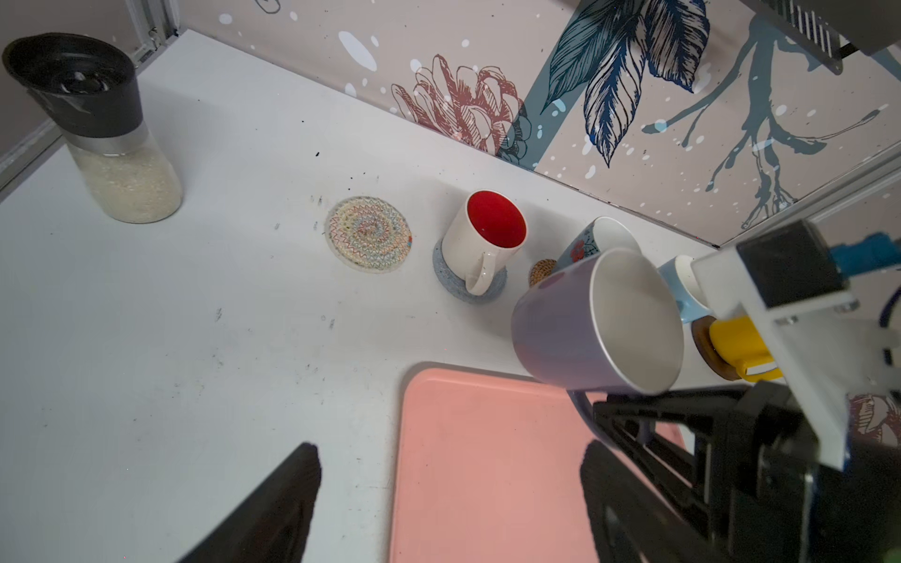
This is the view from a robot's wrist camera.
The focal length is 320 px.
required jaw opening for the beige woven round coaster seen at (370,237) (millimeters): 103
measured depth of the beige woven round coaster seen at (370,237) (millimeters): 387
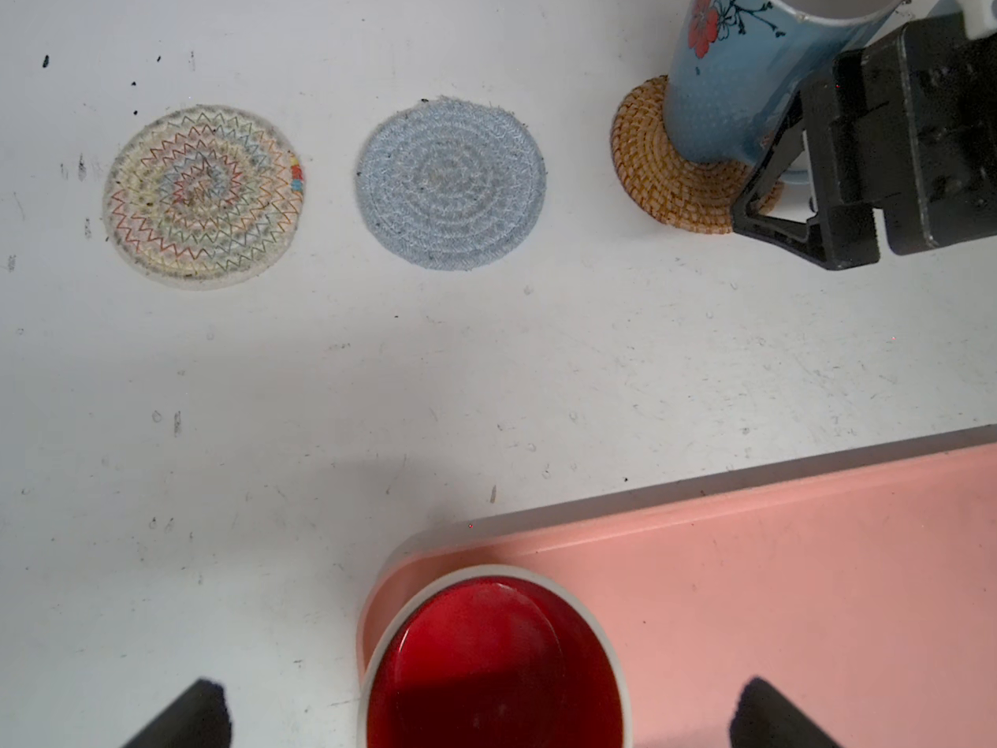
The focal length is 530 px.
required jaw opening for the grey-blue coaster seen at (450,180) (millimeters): 106
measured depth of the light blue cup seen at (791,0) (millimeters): 215
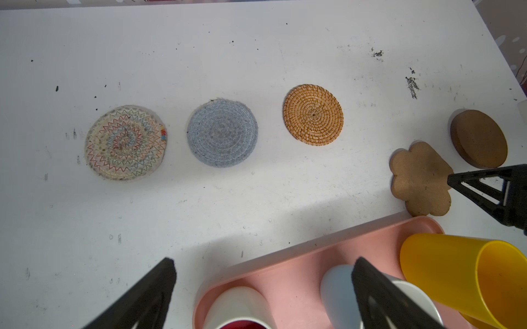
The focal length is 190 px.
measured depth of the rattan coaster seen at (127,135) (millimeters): 262
